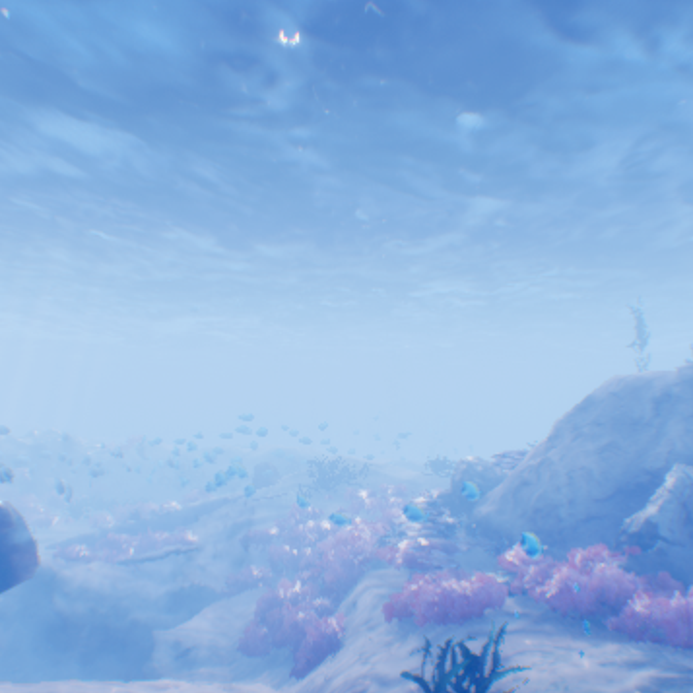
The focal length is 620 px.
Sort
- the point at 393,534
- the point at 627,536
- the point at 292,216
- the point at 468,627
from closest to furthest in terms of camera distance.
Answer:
the point at 468,627 < the point at 627,536 < the point at 393,534 < the point at 292,216

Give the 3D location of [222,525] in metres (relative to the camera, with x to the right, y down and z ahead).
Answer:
(-4.96, 7.18, 23.82)

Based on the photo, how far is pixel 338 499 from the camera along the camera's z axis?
984 inches

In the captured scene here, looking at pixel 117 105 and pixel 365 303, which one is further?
pixel 365 303

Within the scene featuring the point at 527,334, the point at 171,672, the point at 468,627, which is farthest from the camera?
the point at 527,334

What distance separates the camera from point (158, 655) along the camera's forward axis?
47.0 feet

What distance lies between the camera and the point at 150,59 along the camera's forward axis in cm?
1407

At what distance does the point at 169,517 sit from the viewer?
24700 millimetres

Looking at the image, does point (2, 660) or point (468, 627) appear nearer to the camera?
point (468, 627)

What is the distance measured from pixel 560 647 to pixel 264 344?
206 feet

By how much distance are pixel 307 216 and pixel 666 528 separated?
57.0 feet

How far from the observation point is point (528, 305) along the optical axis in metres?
43.5

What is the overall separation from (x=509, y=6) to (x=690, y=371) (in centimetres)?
866

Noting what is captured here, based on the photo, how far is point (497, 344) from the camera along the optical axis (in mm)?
67024

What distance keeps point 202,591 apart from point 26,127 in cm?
1425

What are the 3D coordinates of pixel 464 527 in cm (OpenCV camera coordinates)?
(314, 486, 1614)

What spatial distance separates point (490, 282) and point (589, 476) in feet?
75.6

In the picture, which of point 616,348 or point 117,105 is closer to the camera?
point 117,105

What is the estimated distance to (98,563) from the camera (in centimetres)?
1960

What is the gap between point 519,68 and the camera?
14478 mm

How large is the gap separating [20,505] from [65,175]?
15.8 meters

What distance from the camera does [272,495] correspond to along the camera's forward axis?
2602 centimetres

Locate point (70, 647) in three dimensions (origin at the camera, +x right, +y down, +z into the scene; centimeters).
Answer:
(-812, 887, 1697)
